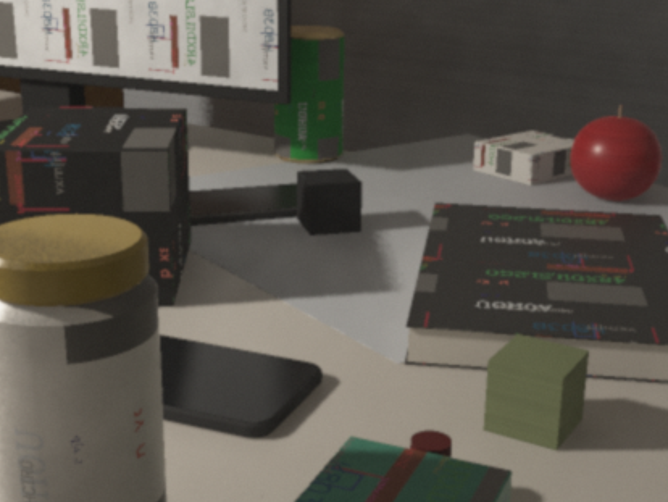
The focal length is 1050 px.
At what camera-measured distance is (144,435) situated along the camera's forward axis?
1.215 ft

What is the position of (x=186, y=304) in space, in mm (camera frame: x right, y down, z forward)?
(-91, 33, 649)

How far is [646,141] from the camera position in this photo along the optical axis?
2.787 feet

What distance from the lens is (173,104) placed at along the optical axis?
164.6 centimetres

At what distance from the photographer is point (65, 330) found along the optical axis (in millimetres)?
341

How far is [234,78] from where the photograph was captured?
90.8 cm

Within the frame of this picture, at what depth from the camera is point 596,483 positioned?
0.453m

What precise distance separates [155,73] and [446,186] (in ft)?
0.909

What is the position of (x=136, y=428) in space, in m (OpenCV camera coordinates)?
(-0.069, 0.062, 0.366)

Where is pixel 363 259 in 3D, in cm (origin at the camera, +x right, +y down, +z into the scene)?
(2.1, 0.6, 73.3)

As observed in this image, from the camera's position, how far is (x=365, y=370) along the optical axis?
56.1 cm

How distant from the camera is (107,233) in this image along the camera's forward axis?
14.46 inches

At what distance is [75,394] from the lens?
0.348 meters
